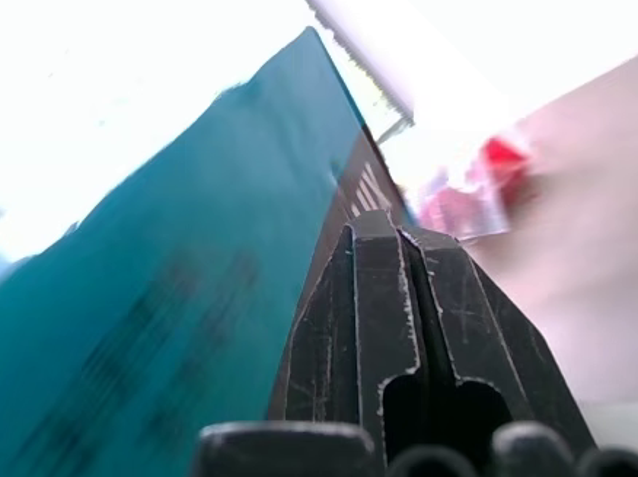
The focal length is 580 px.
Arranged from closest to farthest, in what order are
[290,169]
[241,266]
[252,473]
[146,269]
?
[252,473]
[146,269]
[241,266]
[290,169]

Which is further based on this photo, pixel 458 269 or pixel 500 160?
pixel 500 160

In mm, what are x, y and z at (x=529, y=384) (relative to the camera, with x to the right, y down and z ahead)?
(22, 15, 60)

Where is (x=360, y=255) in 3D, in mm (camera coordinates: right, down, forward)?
(6, 2, 80)

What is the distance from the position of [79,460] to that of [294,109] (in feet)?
0.389

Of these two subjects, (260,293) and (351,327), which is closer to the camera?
(351,327)

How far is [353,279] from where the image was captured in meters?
0.076

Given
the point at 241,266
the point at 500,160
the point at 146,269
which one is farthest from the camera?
the point at 500,160

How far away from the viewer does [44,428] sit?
7.3 cm

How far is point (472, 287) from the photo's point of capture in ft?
0.235

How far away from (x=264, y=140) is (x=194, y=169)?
1.34 inches

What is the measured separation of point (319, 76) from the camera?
208 millimetres

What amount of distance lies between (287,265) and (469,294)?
0.233 ft

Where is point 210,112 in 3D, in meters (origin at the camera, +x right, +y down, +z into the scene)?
(-0.024, -0.028, 0.128)

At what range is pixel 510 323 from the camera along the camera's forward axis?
0.220ft

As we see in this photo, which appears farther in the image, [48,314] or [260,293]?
[260,293]

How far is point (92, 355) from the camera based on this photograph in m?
0.082

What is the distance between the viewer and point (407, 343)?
0.063m

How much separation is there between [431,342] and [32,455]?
4.8cm

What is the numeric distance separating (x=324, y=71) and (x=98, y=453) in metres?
0.169

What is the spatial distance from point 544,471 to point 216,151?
0.308ft

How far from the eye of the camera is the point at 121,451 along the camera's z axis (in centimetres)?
8.1

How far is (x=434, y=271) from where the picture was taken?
2.93 inches
